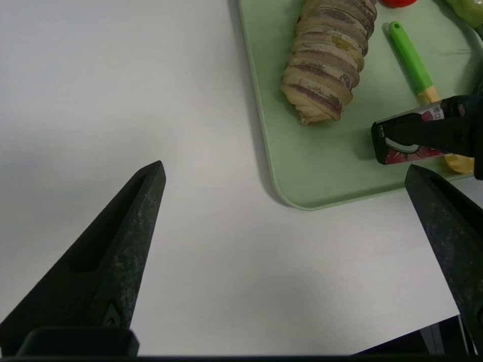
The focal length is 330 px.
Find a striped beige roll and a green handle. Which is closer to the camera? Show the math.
Striped beige roll: at (334, 28), depth ≈ 27.1 cm
Green handle: at (412, 62), depth ≈ 32.8 cm
Compare the depths: 27.1 < 32.8
Closer: striped beige roll
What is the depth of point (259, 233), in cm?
28.2
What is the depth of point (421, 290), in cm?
32.6
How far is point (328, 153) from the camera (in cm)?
30.6
